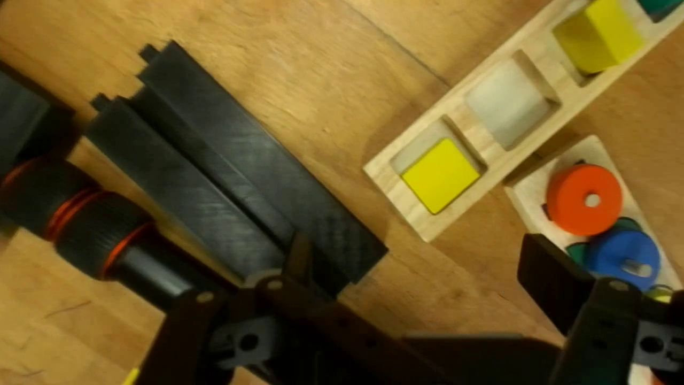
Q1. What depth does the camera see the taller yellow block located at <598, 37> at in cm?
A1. Approximately 19.0 centimeters.

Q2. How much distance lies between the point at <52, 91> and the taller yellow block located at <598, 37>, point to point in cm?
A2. roughly 27.6 centimeters

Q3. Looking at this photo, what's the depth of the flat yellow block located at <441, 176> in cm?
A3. Around 20.7 centimeters.

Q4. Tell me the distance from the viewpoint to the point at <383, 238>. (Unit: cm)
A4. Somewhere near 22.3 centimeters.

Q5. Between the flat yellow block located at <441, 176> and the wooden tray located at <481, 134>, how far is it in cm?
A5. About 3.0 centimeters, straight-line.

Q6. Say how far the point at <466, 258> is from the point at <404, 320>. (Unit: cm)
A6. The distance is about 5.1 centimeters.

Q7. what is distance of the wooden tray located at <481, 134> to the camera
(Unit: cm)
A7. Roughly 20.3 centimeters.

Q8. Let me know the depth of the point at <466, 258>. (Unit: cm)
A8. 22.7 centimeters, roughly.

